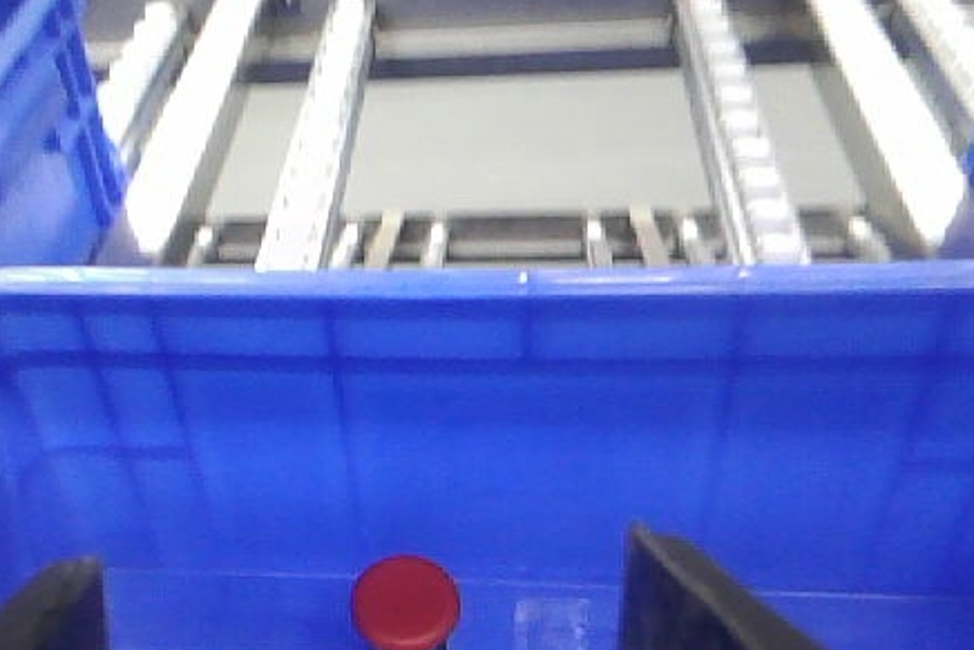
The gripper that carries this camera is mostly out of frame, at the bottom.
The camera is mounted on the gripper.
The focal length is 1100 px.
The forward distance from the fingertips along the tool axis to the glossy red round-capped button is 23.0cm.
To bring the tool in line with the glossy red round-capped button, nudge it right.
